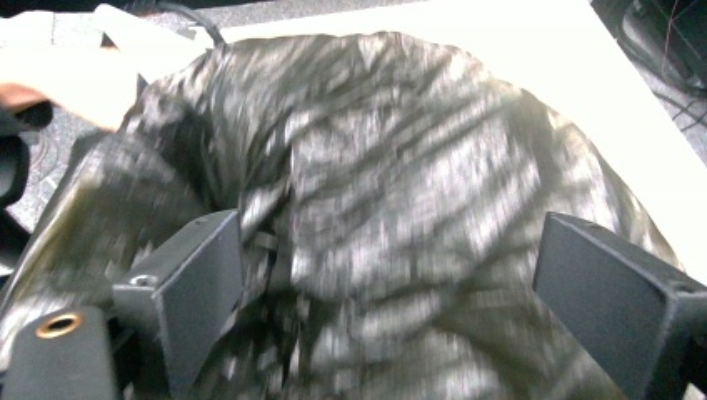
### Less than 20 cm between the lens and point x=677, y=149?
no

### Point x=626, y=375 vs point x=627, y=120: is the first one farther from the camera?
no

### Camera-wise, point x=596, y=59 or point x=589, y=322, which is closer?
point x=589, y=322

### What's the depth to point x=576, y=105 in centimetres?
40.7

